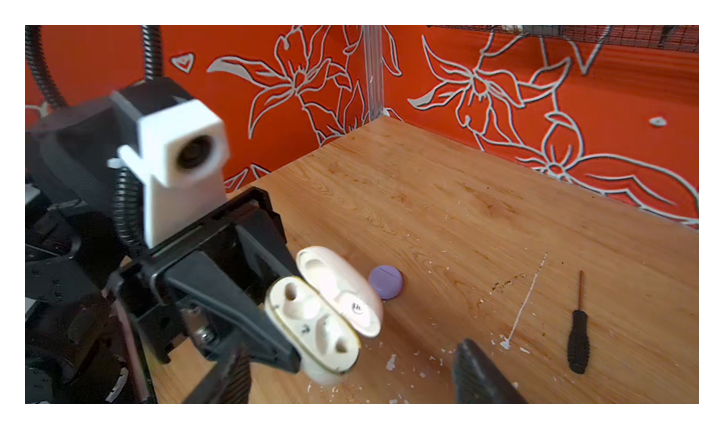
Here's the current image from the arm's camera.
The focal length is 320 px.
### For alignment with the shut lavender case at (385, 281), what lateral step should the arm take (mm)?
right: 50 mm

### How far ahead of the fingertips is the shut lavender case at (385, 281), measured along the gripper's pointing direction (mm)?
276 mm

